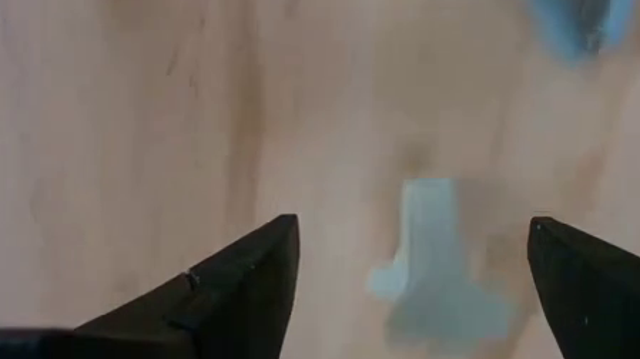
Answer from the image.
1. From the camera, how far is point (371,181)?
15.2 cm
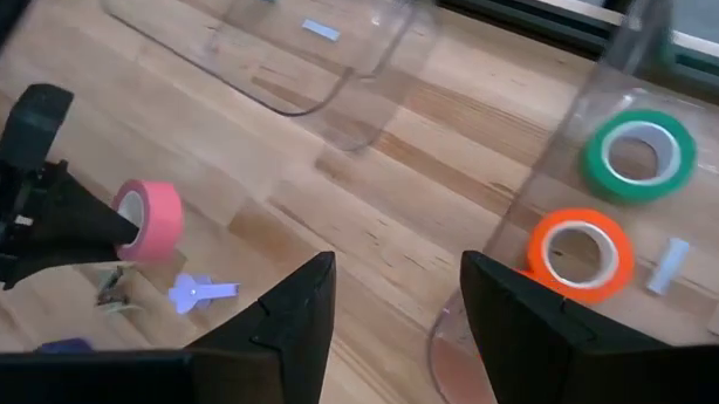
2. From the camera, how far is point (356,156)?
33.5 cm
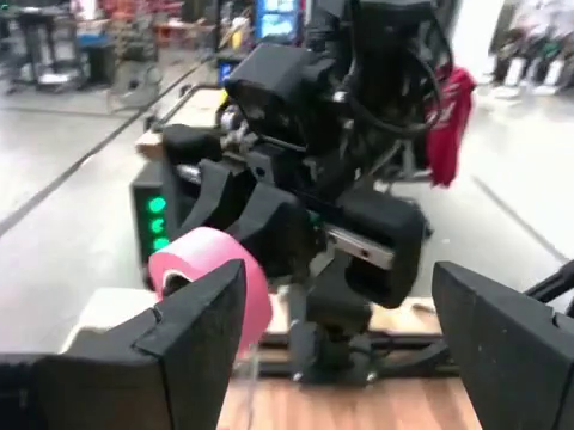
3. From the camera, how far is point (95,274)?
214.2 cm
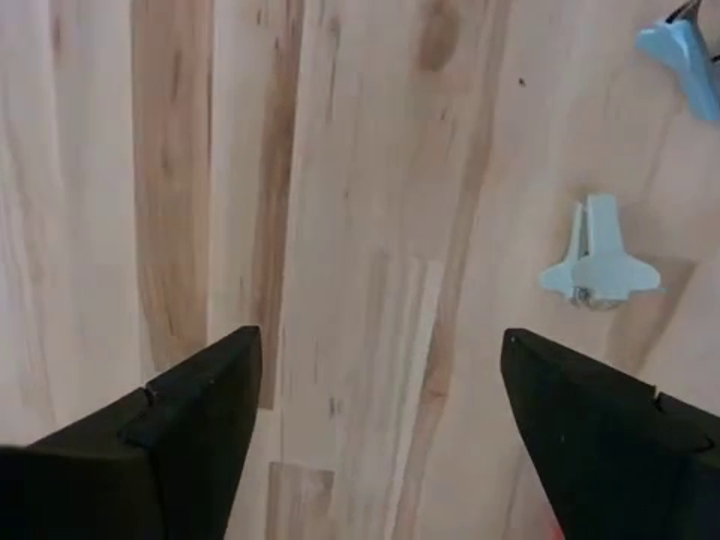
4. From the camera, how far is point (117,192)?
26.7 cm
